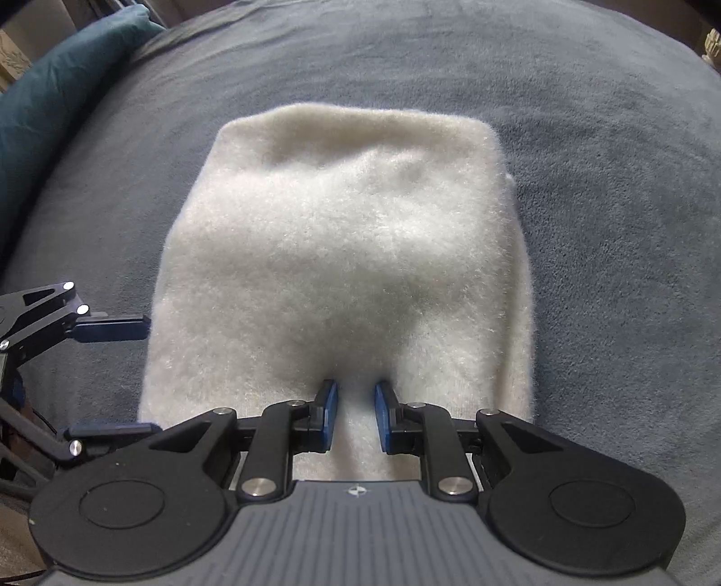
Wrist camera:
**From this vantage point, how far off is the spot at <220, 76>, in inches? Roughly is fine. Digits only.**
13

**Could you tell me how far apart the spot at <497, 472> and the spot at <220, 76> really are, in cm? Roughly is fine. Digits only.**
48

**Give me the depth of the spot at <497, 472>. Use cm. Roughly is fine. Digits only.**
7

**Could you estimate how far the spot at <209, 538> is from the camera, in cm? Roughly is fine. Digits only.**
4

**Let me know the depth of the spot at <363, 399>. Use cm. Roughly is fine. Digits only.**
14

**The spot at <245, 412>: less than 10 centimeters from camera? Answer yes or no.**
no

